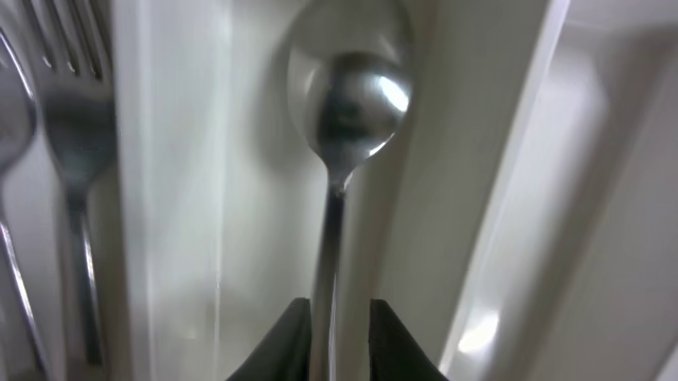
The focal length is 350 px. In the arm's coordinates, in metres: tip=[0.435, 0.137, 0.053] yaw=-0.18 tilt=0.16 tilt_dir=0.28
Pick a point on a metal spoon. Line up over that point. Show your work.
Metal spoon: at (17, 100)
Spot straight below the gripper: (316, 222)
Error right in the picture ≈ -0.101 m
Error up in the picture ≈ 0.053 m
Picture right, in the arm's axes = (cos(yaw), sin(yaw)) = (cos(-0.18), sin(-0.18)) = (0.984, -0.179)
Picture up, in the arm's axes = (-sin(yaw), cos(yaw)) = (0.179, 0.984)
Move = error right × picture right + error up × picture up = -0.101 × (0.984, -0.179) + 0.053 × (0.179, 0.984) = (-0.090, 0.070) m
New position = tip + move = (0.435, 0.137) + (-0.090, 0.070) = (0.345, 0.207) m
Distance to move = √((-0.090)² + 0.070²) = 0.114 m
Lined up to begin with (within 0.02 m)? 0.114 ≥ 0.02, so no
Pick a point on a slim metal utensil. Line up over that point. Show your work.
Slim metal utensil: at (71, 62)
Spot straight below the gripper: (316, 222)
Error right in the picture ≈ -0.082 m
Error up in the picture ≈ 0.064 m
Picture right, in the arm's axes = (cos(yaw), sin(yaw)) = (cos(-0.18), sin(-0.18)) = (0.984, -0.179)
Picture up, in the arm's axes = (-sin(yaw), cos(yaw)) = (0.179, 0.984)
Move = error right × picture right + error up × picture up = -0.082 × (0.984, -0.179) + 0.064 × (0.179, 0.984) = (-0.069, 0.078) m
New position = tip + move = (0.435, 0.137) + (-0.069, 0.078) = (0.366, 0.215) m
Distance to move = √((-0.069)² + 0.078²) = 0.104 m
Lined up to begin with (within 0.02 m)? 0.104 ≥ 0.02, so no
